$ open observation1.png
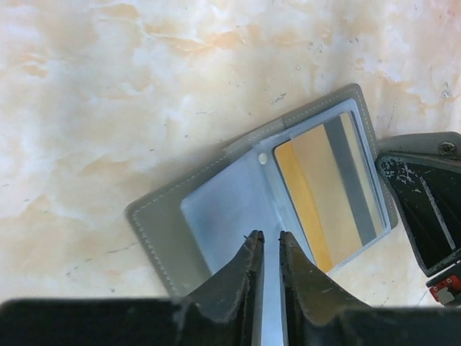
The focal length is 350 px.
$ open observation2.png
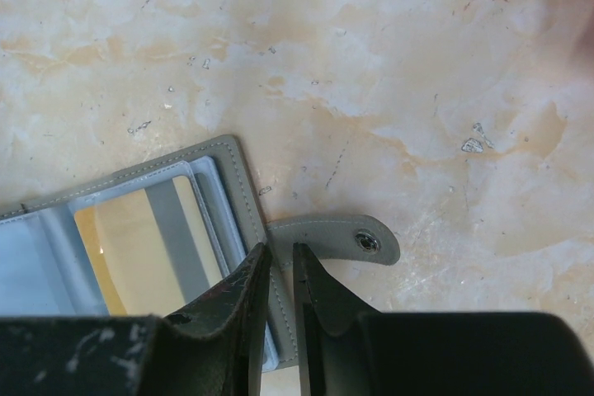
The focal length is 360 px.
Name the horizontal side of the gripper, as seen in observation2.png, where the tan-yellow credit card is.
Left
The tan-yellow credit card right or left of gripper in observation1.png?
Right
